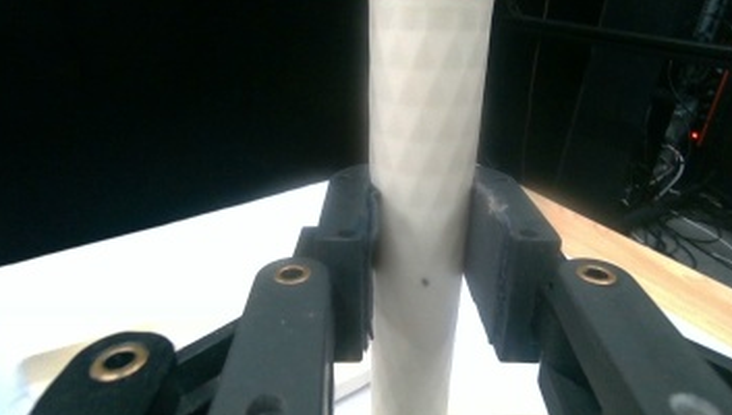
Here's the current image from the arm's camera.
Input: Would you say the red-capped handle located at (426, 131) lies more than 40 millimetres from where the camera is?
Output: yes
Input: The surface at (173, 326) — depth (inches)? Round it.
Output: 12
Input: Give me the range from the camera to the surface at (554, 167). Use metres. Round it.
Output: 1.35
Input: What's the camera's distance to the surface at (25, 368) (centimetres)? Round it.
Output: 26
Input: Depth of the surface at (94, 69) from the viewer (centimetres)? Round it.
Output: 87
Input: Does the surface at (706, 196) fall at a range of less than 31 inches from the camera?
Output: no
